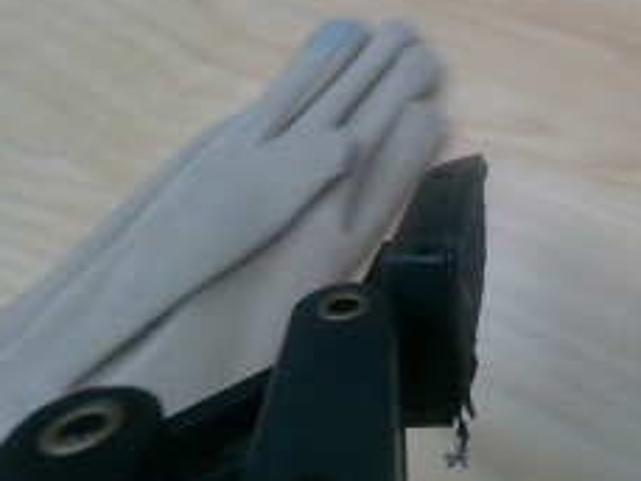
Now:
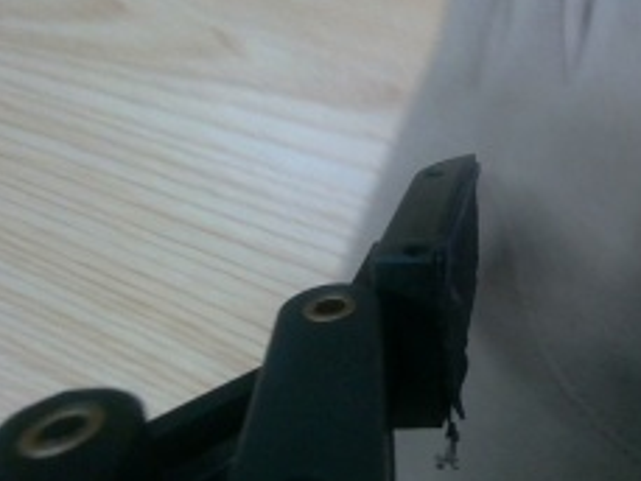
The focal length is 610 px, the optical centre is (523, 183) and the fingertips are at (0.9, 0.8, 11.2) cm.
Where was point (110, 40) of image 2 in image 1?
[548, 151]
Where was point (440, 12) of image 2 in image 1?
out of view
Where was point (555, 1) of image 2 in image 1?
out of view
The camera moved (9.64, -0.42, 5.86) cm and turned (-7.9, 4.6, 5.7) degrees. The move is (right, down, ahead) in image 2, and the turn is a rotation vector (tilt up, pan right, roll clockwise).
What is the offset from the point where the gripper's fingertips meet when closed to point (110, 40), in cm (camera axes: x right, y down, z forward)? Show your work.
Same point in image 1: (548, 151)
Lens distortion: small
With the camera's turn undone = (548, 151) rotated by (7.9, -4.6, -5.7) degrees = (491, 66)
Parallax in x = 491 - 110 = 381 px
Pixels from centre = 491 - 523 = -32 px
Depth = (focal length * move right - pixels from centre * move ahead) / parallax = (610 * 9.64 - (-32) * 5.86) / 381 = (5880.4 - (-187.52)) / 381 = 6067.92 / 381 = 15.9 cm
Right of the camera: about -10.9 cm
Down from the camera: about -3.8 cm
Offset = (right, down, depth) - fingertips = (-10.9, -3.8, 15.9) - (0.9, 0.8, 11.2) = (-11.8, -4.6, 4.7) cm
Would the fingertips close on that exact spot? no
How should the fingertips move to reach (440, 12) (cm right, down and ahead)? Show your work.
Same point in image 1: out of view, so can't triangulate
Estimated depth: about 16.1 cm
Right of the camera = (x - centre x) * depth / focal length = (440 - 523) * 16.1 / 610 = -2.2 cm
Down from the camera = (y - centre y) * depth / focal length = (12 - 183) * 16.1 / 610 = -4.5 cm
Offset = (right, down, depth) - fingertips = (-2.2, -4.5, 16.1) - (0.9, 0.8, 11.2) = (-3.1, -5.3, 4.9) cm
Would the fingertips close on that exact spot? no
